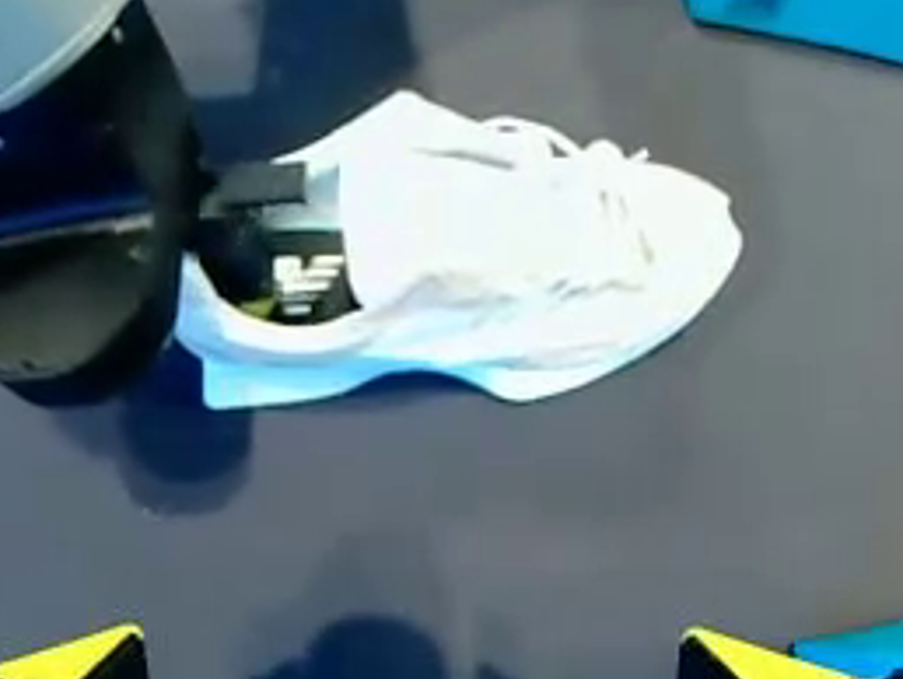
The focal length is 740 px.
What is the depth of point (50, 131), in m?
0.163
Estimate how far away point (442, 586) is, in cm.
34.5
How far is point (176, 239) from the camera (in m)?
0.208
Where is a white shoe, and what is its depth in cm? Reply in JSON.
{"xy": [519, 264], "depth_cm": 29.0}
